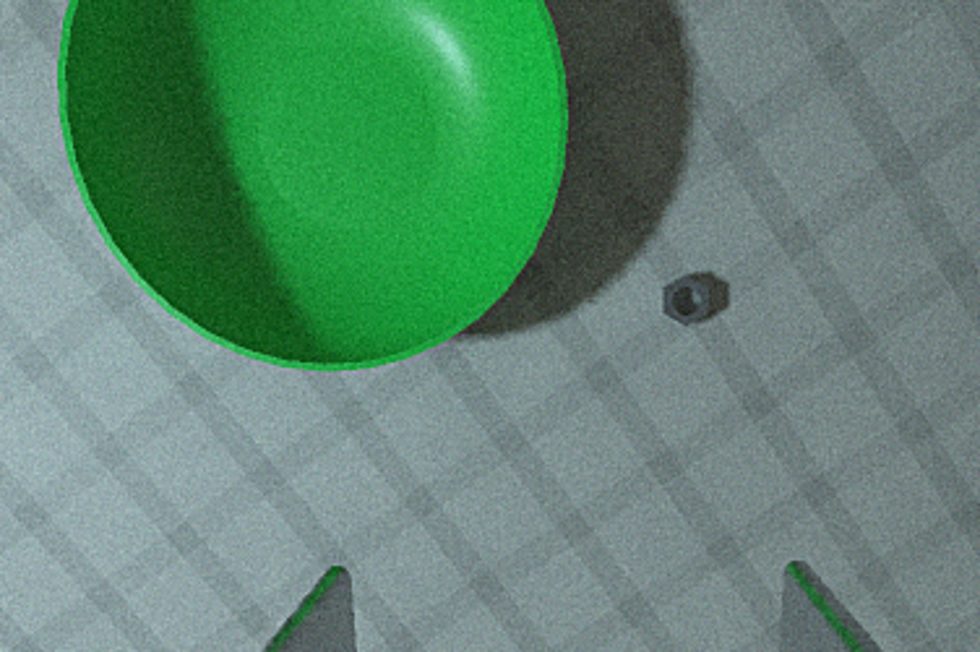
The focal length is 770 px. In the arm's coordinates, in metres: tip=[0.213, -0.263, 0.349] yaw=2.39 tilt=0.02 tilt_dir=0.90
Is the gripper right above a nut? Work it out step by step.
Nut: at (699, 301)
Where the gripper would land: (563, 376)
Offset right in the picture: about 0.061 m
Offset up in the picture: about 0.034 m
Picture right, in the arm's axes = (cos(yaw), sin(yaw)) = (cos(2.39), sin(2.39)) = (-0.731, 0.683)
Picture up, in the arm's axes = (-sin(yaw), cos(yaw)) = (-0.683, -0.731)
Move = offset right * picture right + offset up * picture up = 0.061 * (-0.731, 0.683) + 0.034 * (-0.683, -0.731) = (-0.068, 0.017) m
Target = tip + move = (0.213, -0.263) + (-0.068, 0.017) = (0.145, -0.246) m
Distance to move = sqrt((-0.068)^2 + 0.017^2) = 0.070 m
Lined up (within 0.02 m)? 0.070 >= 0.02, so no
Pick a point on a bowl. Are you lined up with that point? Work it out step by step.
Bowl: at (316, 147)
Where the gripper would land: (563, 376)
Offset right in the picture: about -0.105 m
Offset up in the picture: about 0.102 m
Picture right, in the arm's axes = (cos(yaw), sin(yaw)) = (cos(2.39), sin(2.39)) = (-0.731, 0.683)
Picture up, in the arm's axes = (-sin(yaw), cos(yaw)) = (-0.683, -0.731)
Move = offset right * picture right + offset up * picture up = -0.105 * (-0.731, 0.683) + 0.102 * (-0.683, -0.731) = (0.007, -0.146) m
Target = tip + move = (0.213, -0.263) + (0.007, -0.146) = (0.220, -0.409) m
Distance to move = sqrt(0.007^2 + (-0.146)^2) = 0.146 m
Lined up (within 0.02 m)? 0.146 >= 0.02, so no
